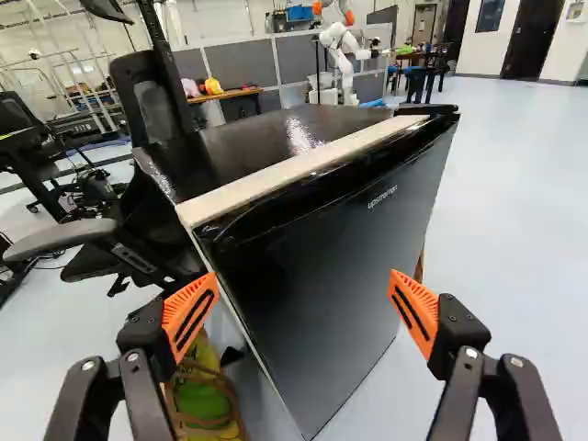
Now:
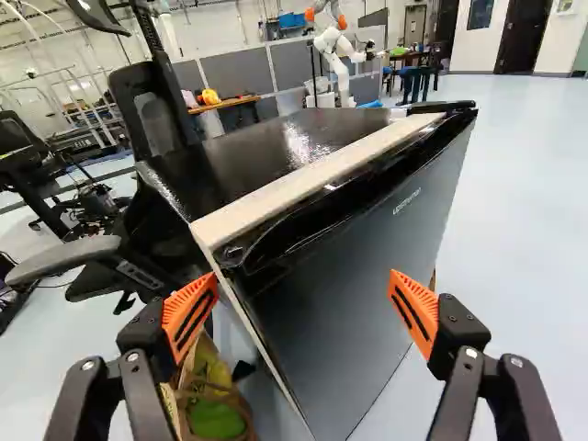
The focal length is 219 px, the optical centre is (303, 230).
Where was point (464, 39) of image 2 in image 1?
[472, 41]
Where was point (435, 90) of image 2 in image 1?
[439, 91]
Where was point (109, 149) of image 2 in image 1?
[110, 134]
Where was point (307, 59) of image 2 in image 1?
[312, 53]
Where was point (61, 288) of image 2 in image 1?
[57, 270]
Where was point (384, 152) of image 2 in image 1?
[366, 148]
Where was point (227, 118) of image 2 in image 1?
[229, 109]
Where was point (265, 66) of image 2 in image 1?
[269, 58]
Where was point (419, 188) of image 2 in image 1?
[395, 185]
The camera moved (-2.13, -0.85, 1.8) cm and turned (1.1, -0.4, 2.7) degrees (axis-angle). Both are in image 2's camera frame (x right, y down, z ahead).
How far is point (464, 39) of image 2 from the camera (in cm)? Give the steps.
In image 1: (472, 41)
Lens distortion: too large to triangulate
Estimated depth ≈ 560.5 cm
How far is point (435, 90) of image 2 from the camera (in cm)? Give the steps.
In image 1: (439, 91)
Lens distortion: small
Without the rotation = (439, 91) rotated by (-1.1, 0.4, -2.7) degrees = (433, 90)
Parallax in x = 433 - 435 = -2 px, too small to triangulate
Estimated depth ≈ 472.5 cm
